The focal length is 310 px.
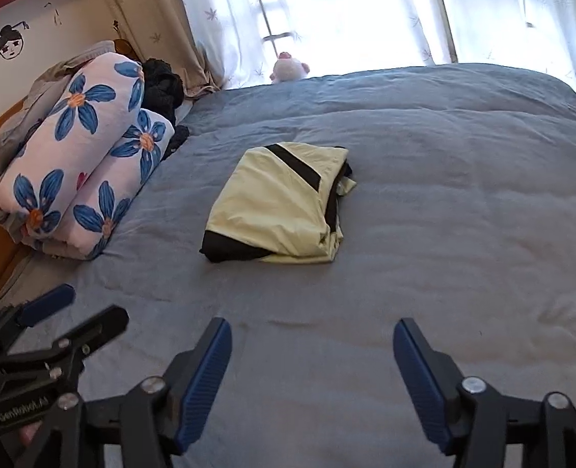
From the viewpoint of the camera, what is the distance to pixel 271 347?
0.435 metres

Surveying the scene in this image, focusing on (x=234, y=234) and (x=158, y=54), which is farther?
(x=158, y=54)

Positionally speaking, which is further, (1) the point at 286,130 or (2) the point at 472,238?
(1) the point at 286,130

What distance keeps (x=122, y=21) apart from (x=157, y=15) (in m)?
0.226

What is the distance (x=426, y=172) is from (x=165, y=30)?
137.7 cm

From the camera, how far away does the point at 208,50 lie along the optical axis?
124.9 cm

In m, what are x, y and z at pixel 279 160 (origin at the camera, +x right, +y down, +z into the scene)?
(-0.020, -0.165, 0.689)

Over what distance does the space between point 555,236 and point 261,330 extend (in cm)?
52.9

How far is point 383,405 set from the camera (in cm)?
32.6

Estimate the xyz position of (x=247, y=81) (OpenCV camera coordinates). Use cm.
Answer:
(-20.8, -73.8, 137.5)

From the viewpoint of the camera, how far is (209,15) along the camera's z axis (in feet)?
3.707

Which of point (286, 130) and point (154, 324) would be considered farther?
point (286, 130)

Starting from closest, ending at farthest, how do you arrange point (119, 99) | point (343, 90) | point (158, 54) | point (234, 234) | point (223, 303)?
point (223, 303) < point (234, 234) < point (119, 99) < point (343, 90) < point (158, 54)

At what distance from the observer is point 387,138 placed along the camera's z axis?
2.322 feet

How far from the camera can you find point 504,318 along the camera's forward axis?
34.2 centimetres

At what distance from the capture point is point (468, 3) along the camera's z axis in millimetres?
747

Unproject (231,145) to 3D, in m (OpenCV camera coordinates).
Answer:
(-0.175, -0.270, 0.923)

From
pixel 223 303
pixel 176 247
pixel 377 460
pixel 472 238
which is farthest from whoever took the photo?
pixel 176 247

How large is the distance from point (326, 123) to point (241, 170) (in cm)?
30.7

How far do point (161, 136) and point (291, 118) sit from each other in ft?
1.553

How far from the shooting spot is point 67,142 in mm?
653

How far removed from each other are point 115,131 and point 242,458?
0.910 meters

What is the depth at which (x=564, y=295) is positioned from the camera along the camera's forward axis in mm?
322
